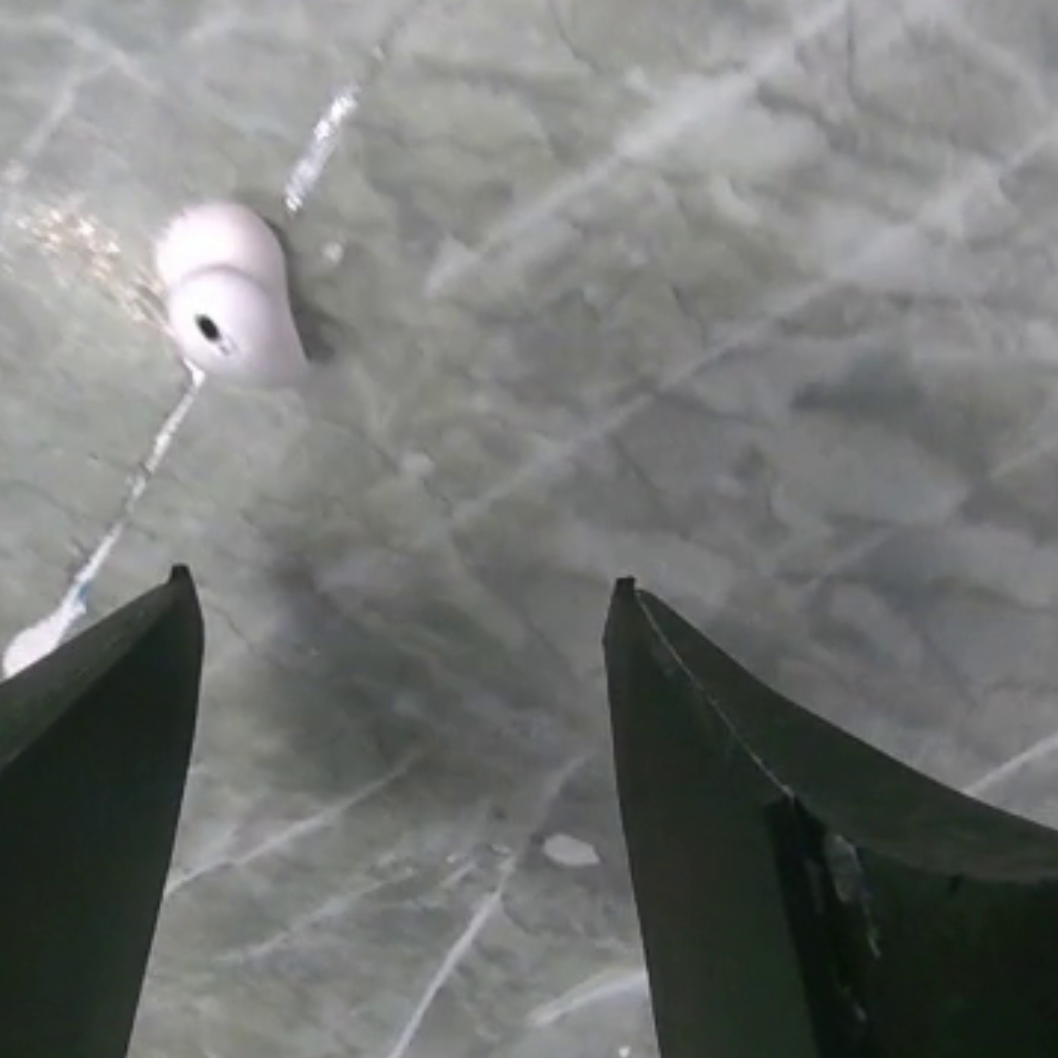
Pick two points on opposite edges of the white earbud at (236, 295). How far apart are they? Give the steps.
True span ≈ 1.6 cm
Opposite edges: (168, 311), (284, 285)
Apparent span = √((284 − 168)² + (311 − 285)²) = 119 px
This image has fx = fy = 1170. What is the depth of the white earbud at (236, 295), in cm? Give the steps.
Depth = focal length × true span ÷ apparent span = 1170 × 1.6 ÷ 119 = 15.7 cm
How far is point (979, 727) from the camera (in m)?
0.167
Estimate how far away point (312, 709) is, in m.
0.176
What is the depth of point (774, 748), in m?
0.091
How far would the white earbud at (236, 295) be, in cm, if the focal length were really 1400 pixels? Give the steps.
Depth = focal length × true span ÷ apparent span = 1400 × 1.6 ÷ 119 = 18.8 cm
